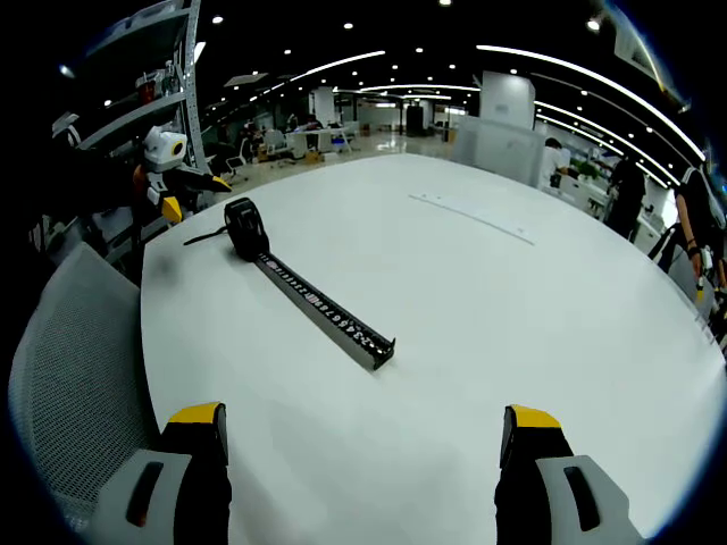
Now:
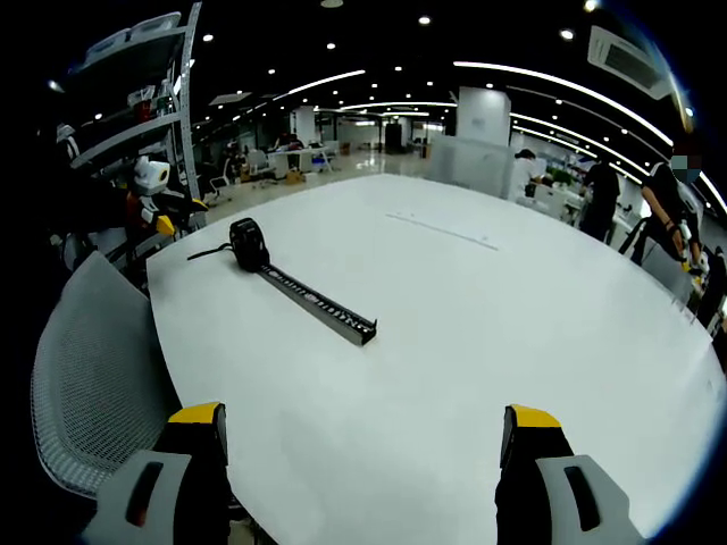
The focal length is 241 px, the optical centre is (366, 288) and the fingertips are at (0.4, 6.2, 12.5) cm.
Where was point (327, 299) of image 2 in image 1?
[333, 302]
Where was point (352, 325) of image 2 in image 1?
[360, 339]
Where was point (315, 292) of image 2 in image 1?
[318, 292]
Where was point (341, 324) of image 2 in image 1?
[346, 336]
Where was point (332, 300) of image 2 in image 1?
[338, 304]
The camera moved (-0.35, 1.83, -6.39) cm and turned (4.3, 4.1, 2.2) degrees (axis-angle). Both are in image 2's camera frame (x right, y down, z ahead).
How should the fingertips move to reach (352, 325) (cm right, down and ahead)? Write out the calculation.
Same point in image 1: (360, 339)
Lens distortion: small
With the camera's turn undone = (360, 339) rotated by (-4.3, -4.1, -2.2) degrees = (345, 359)
Parallax in y = 359 − 325 = 34 px
Pixels from centre = 359 − 288 = 71 px
Depth = (focal length × move down − pixels from centre × move ahead) / parallax = (241 × 1.83 − 71 × (-6.39)) / 34 = (441.03 − (-453.69)) / 34 = 894.72 / 34 = 26.3 cm
Right of the camera = (x − centre x) × depth / focal length = (352 − 366) × 26.3 / 241 = -1.5 cm
Down from the camera = (y − centre y) × depth / focal length = (325 − 288) × 26.3 / 241 = 4.0 cm
Offset = (right, down, depth) − fingertips = (-1.5, 4.0, 26.3) − (0.4, 6.2, 12.5) = (-1.9, -2.2, 13.8) cm
Would closing now pinch that exact spot? no
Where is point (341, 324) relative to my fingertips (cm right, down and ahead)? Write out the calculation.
Same point in image 1: (346, 336)
Lens distortion: small
With the camera's turn undone = (346, 336) rotated by (-4.3, -4.1, -2.2) degrees = (330, 357)
Parallax in y = 357 − 324 = 33 px
Pixels from centre = 357 − 288 = 69 px
Depth = (focal length × move down − pixels from centre × move ahead) / parallax = (241 × 1.83 − 69 × (-6.39)) / 33 = (441.03 − (-440.91)) / 33 = 881.94 / 33 = 26.7 cm
Right of the camera = (x − centre x) × depth / focal length = (341 − 366) × 26.7 / 241 = -2.8 cm
Down from the camera = (y − centre y) × depth / focal length = (324 − 288) × 26.7 / 241 = 4.0 cm
Offset = (right, down, depth) − fingertips = (-2.8, 4.0, 26.7) − (0.4, 6.2, 12.5) = (-3.2, -2.2, 14.2) cm
Would closing now pinch that exact spot? no
